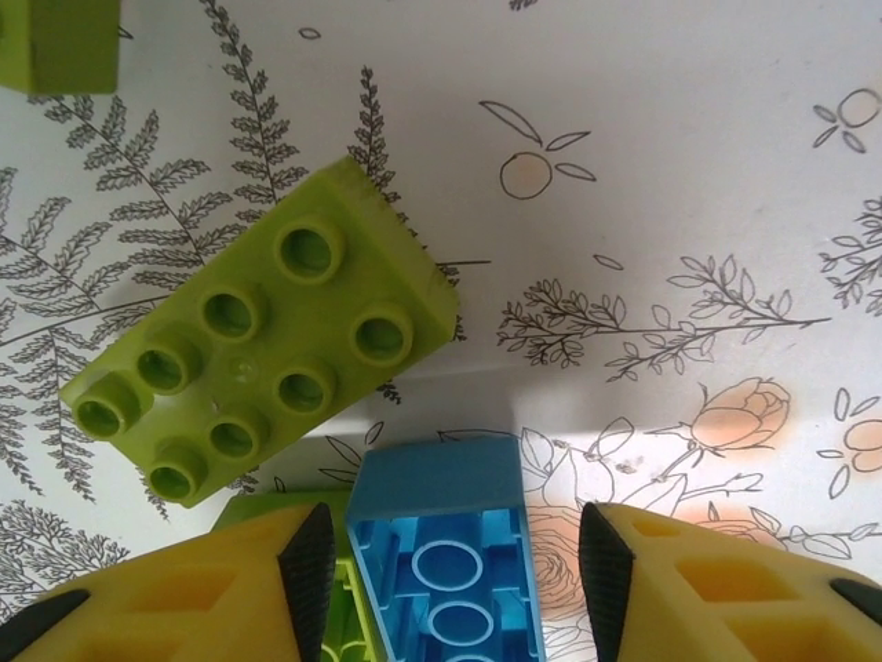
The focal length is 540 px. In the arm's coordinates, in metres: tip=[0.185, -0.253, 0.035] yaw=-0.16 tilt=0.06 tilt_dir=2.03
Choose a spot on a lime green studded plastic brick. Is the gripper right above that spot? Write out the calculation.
Lime green studded plastic brick: at (262, 345)
Spot straight below the gripper: (456, 517)
Offset right in the picture ≈ -0.030 m
Offset up in the picture ≈ 0.034 m
Picture right, in the arm's axes = (cos(yaw), sin(yaw)) = (cos(-0.16), sin(-0.16)) = (0.987, -0.159)
Picture up, in the arm's axes = (-sin(yaw), cos(yaw)) = (0.159, 0.987)
Move = offset right × picture right + offset up × picture up = -0.030 × (0.987, -0.159) + 0.034 × (0.159, 0.987) = (-0.024, 0.038) m
Goal = tip + move = (0.185, -0.253) + (-0.024, 0.038) = (0.161, -0.215) m
Length of the move = √((-0.024)² + 0.038²) = 0.045 m
Lined up (within 0.02 m)? 0.045 ≥ 0.02, so no
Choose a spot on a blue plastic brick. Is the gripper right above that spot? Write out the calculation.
Blue plastic brick: at (438, 483)
Spot straight below the gripper: (456, 517)
Offset right in the picture ≈ -0.004 m
Offset up in the picture ≈ 0.004 m
Picture right, in the arm's axes = (cos(yaw), sin(yaw)) = (cos(-0.16), sin(-0.16)) = (0.987, -0.159)
Picture up, in the arm's axes = (-sin(yaw), cos(yaw)) = (0.159, 0.987)
Move = offset right × picture right + offset up × picture up = -0.004 × (0.987, -0.159) + 0.004 × (0.159, 0.987) = (-0.003, 0.005) m
Goal = tip + move = (0.185, -0.253) + (-0.003, 0.005) = (0.182, -0.248) m
Length of the move = √((-0.003)² + 0.005²) = 0.006 m
Lined up (within 0.02 m)? 0.006 < 0.02, so yes
